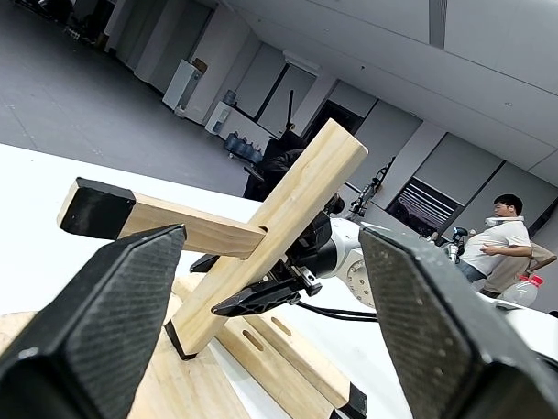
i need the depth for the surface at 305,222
22.0 cm
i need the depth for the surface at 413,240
7.3 cm
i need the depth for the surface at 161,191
54.7 cm
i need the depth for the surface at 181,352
24.2 cm
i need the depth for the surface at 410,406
6.4 cm
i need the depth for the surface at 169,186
58.9 cm
